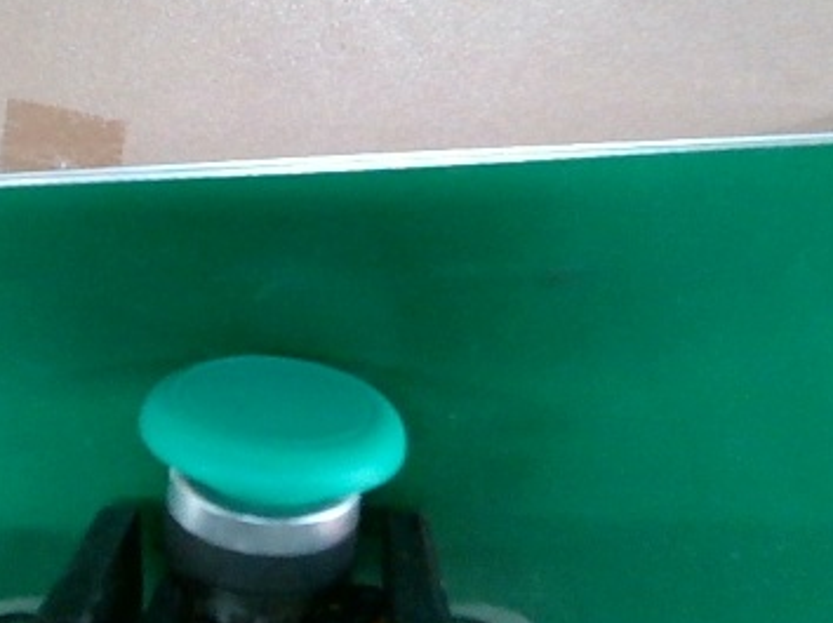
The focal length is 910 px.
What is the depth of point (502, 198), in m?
0.14
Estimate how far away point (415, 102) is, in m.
0.21
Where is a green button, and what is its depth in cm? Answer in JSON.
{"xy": [276, 431], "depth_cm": 13.6}
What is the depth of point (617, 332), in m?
0.15
